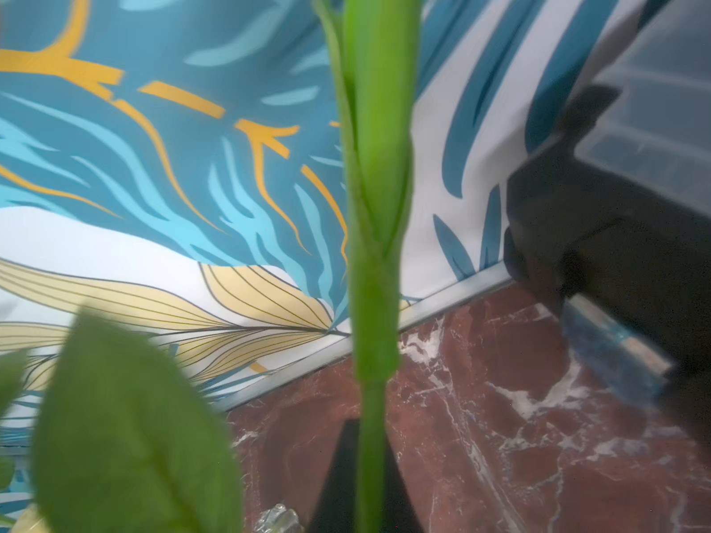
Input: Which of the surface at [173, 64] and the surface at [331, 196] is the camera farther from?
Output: The surface at [331, 196] lies farther out.
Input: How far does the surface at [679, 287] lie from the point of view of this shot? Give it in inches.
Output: About 3.8 inches.
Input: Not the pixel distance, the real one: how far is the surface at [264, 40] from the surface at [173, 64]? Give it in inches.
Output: They're about 2.0 inches apart.
